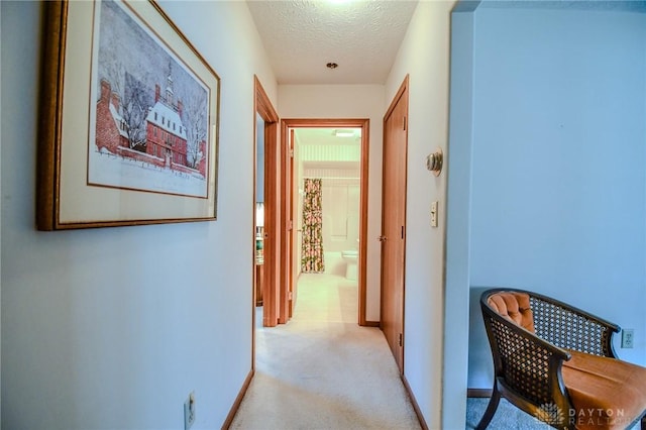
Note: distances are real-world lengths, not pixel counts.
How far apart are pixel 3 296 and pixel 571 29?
286 cm

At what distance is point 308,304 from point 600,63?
3350 millimetres

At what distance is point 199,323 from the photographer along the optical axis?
1.23m

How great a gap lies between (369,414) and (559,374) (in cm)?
99

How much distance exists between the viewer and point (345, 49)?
2203mm

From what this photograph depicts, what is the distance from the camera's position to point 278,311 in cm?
290

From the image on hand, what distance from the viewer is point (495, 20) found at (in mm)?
1839

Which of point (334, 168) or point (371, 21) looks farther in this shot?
point (334, 168)

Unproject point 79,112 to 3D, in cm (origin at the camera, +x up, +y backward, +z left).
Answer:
(22, -60, 52)

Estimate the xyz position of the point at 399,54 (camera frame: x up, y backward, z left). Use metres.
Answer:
(1.24, -2.20, -0.59)

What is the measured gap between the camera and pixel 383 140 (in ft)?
9.39

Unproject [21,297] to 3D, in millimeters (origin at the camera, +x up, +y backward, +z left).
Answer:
(-151, -522, 553)

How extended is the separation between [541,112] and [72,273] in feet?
7.97

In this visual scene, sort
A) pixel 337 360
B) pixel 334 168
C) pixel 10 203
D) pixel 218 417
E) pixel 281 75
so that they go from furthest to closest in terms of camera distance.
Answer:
pixel 334 168
pixel 281 75
pixel 337 360
pixel 218 417
pixel 10 203

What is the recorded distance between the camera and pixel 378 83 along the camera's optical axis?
9.20 ft

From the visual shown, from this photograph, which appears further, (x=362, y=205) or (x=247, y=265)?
(x=362, y=205)

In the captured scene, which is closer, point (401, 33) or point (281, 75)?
point (401, 33)

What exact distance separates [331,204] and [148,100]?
503cm

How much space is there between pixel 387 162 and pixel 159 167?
2171mm

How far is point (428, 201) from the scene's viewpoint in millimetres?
1500

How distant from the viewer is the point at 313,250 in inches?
212

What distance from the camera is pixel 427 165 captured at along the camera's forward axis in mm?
1432

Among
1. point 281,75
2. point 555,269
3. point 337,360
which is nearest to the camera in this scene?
point 555,269
